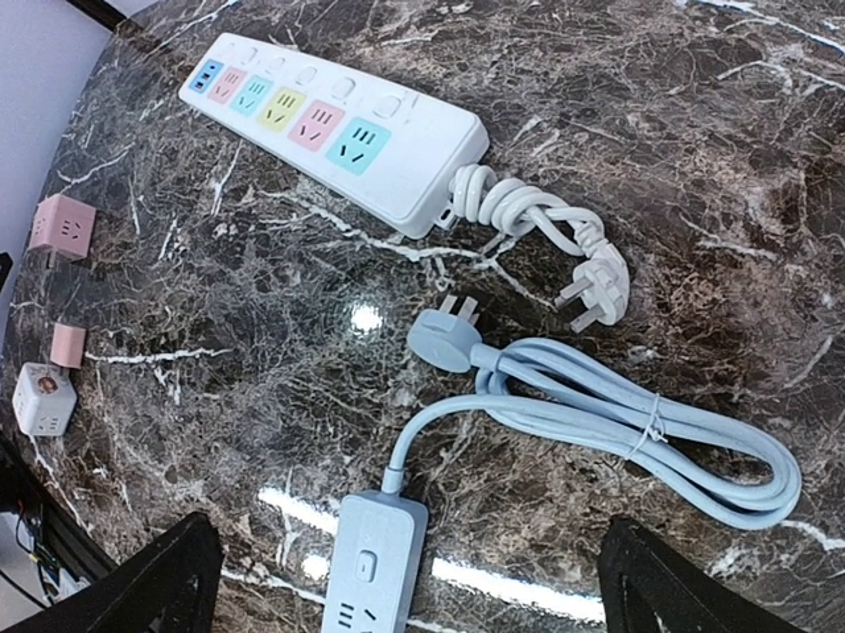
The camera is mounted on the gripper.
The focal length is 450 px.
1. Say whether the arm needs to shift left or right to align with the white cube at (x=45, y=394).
left
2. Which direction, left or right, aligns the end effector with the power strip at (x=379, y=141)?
left
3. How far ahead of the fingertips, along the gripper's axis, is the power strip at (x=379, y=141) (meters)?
0.212 meters
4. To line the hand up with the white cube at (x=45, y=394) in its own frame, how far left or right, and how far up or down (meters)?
left by 0.365 meters, down by 0.131 meters
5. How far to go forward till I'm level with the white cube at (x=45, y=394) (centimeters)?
21.5 centimeters
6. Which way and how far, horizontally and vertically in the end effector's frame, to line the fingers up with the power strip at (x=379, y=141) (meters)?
left by 0.019 meters, up by 0.072 meters
